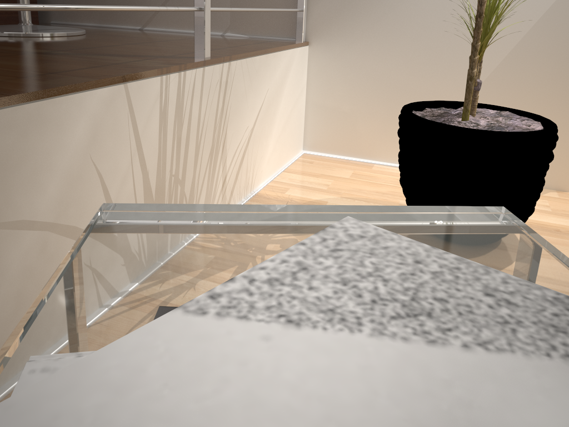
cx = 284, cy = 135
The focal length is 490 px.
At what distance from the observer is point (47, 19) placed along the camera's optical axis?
2313 mm

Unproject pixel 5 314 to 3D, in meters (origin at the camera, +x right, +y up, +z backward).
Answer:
(-0.41, -0.26, -0.71)

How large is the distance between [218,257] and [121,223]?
10 centimetres

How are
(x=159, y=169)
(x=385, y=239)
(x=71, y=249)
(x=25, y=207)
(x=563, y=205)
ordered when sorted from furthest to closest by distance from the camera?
1. (x=563, y=205)
2. (x=159, y=169)
3. (x=25, y=207)
4. (x=71, y=249)
5. (x=385, y=239)

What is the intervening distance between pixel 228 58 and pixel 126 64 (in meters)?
0.31

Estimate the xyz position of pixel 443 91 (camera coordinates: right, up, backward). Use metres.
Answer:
(0.58, 0.16, -1.76)

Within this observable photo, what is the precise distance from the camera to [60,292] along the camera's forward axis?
32cm

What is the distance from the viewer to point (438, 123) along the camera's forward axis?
3.68 feet

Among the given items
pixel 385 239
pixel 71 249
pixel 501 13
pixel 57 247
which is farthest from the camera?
pixel 501 13

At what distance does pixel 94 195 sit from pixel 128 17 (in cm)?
149

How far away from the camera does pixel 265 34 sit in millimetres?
1946

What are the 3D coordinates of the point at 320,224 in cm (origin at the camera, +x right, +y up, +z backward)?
(3, -8, -44)

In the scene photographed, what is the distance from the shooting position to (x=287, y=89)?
1.73m

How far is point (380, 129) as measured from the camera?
1.87 metres

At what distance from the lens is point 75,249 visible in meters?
0.37

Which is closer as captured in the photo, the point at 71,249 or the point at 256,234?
the point at 71,249

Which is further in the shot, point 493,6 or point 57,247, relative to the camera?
point 493,6

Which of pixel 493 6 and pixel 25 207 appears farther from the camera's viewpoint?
pixel 493 6

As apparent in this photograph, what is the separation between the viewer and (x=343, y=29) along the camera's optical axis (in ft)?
6.02

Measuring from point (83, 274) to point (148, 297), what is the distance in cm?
6

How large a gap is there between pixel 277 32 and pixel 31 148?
1.33 m

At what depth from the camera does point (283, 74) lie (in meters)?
1.67

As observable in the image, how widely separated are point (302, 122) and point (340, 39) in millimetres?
356
